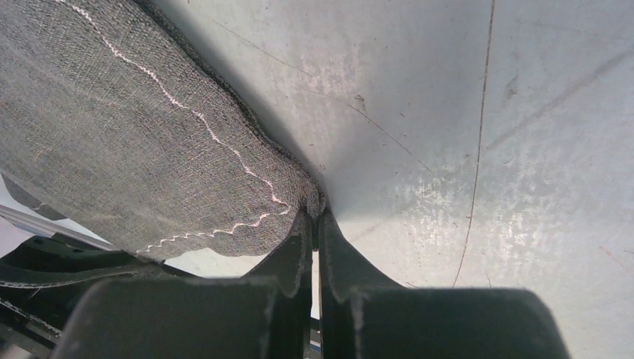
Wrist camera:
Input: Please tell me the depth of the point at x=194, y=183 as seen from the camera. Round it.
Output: ~6 inches
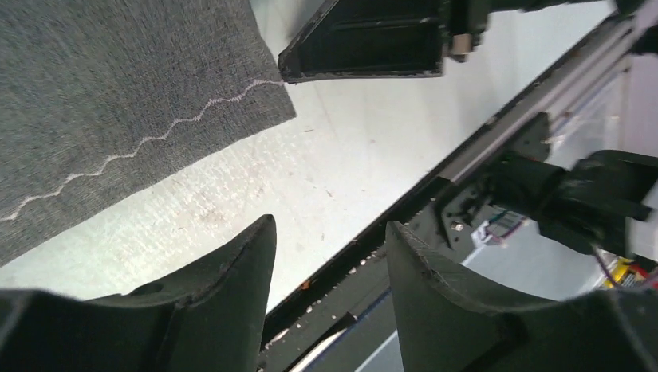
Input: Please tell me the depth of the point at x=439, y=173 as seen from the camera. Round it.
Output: ~14 inches
